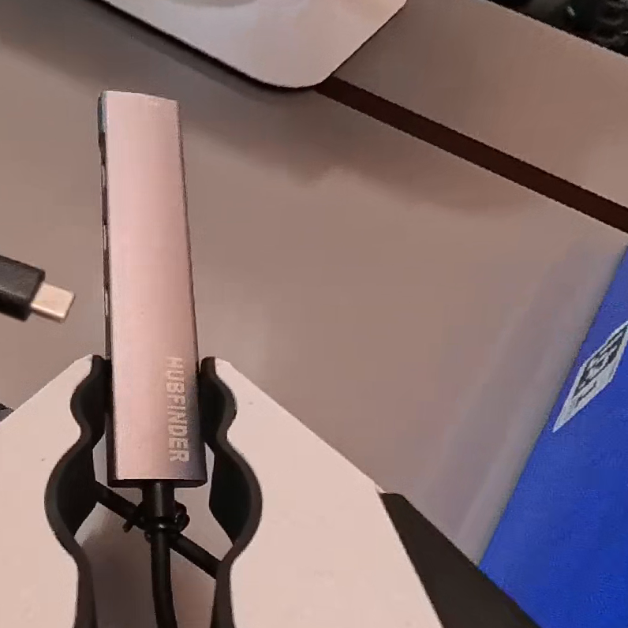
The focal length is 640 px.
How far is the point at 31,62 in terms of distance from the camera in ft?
1.021

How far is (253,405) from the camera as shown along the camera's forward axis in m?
0.114

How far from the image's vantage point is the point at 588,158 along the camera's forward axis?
0.397m

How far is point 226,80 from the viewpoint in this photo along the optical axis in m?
0.349

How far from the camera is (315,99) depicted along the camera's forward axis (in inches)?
14.22

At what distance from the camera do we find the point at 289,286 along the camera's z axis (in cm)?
26.9

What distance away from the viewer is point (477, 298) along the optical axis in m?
0.299
